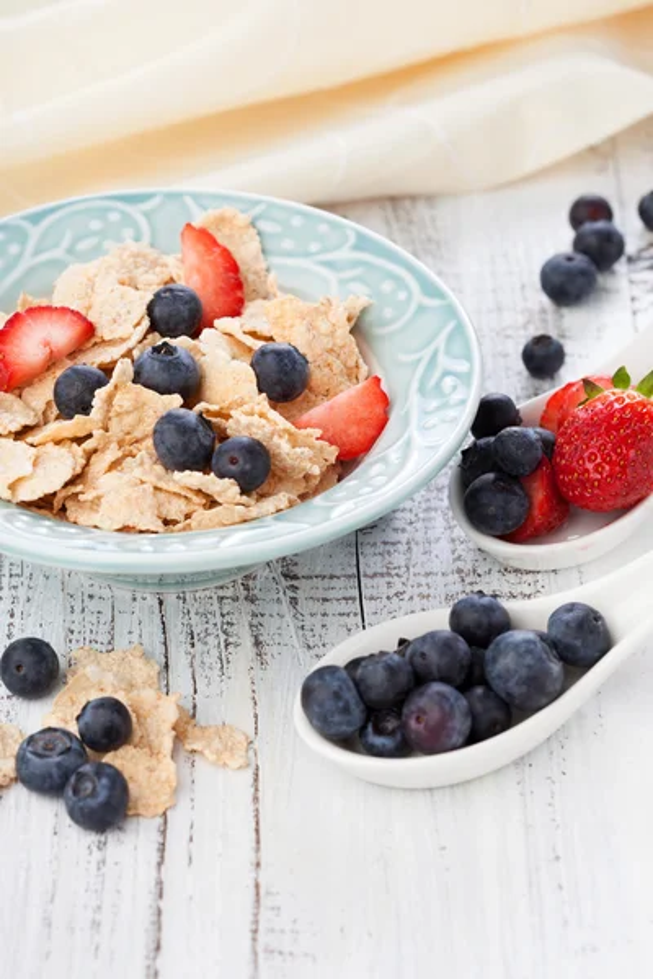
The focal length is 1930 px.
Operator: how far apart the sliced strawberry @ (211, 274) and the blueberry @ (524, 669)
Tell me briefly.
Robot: Roughly 12.6 cm in a straight line.
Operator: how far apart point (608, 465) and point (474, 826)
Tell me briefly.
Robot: Roughly 8.4 cm in a straight line.
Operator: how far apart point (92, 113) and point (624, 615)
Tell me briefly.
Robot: Roughly 22.0 cm in a straight line.
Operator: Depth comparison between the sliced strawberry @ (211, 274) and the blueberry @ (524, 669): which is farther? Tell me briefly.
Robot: the sliced strawberry
